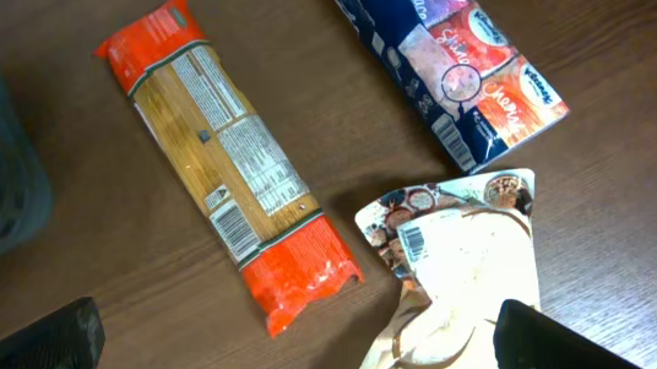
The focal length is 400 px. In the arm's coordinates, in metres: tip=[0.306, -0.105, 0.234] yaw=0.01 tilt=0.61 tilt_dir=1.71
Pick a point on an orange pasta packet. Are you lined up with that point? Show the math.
Orange pasta packet: pixel (291, 254)
Spot straight below the gripper: (326, 269)
Gap right in the image ≈ -0.027 m
Gap up in the image ≈ 0.011 m
Image right, in the arm's axes = (cos(yaw), sin(yaw)) = (cos(0.01), sin(0.01)) = (1.000, 0.010)
Image up, in the arm's axes = (-sin(yaw), cos(yaw)) = (-0.010, 1.000)
Move = gap right * image right + gap up * image up = -0.027 * (1.000, 0.010) + 0.011 * (-0.010, 1.000) = (-0.027, 0.011) m
New position = tip + move = (0.306, -0.105) + (-0.027, 0.011) = (0.279, -0.094) m
Length of the move = sqrt((-0.027)^2 + 0.011^2) = 0.029 m
Lined up (within 0.02 m)? 0.029 >= 0.02, so no
